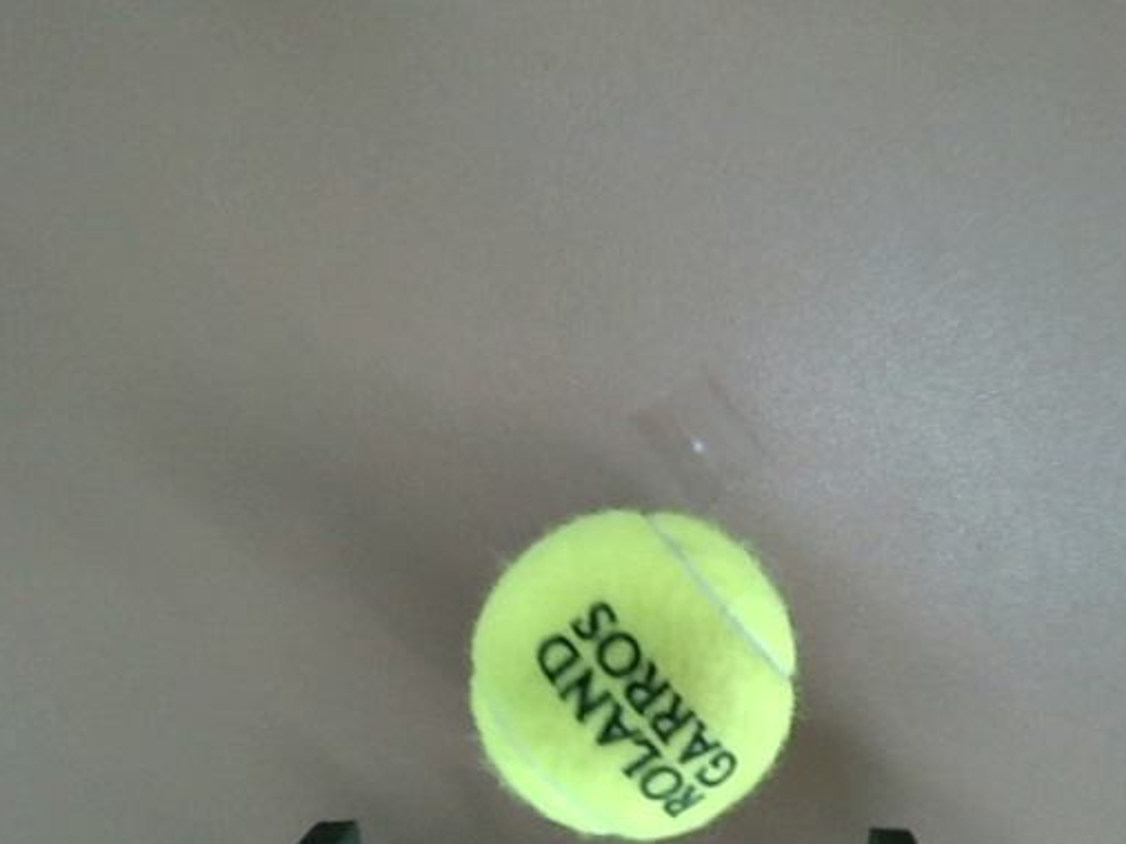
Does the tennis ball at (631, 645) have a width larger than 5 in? No.
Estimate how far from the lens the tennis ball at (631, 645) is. The depth is 0.154 m.
